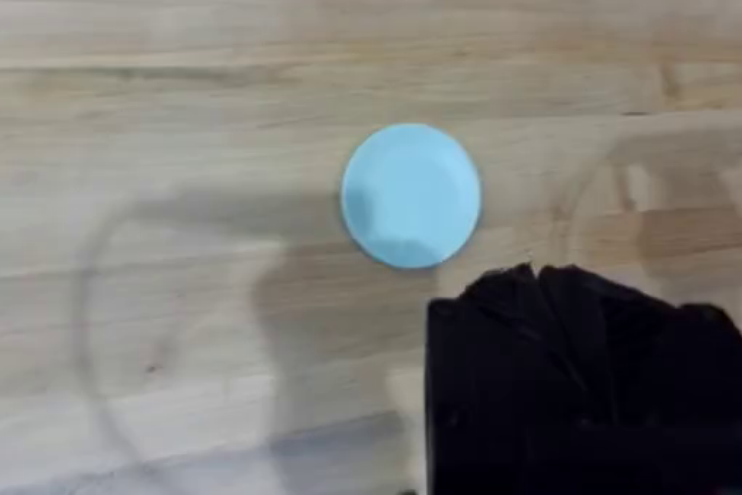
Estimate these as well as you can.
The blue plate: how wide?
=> Roughly 11.5 centimetres.
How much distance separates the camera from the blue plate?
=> Roughly 42.7 centimetres.
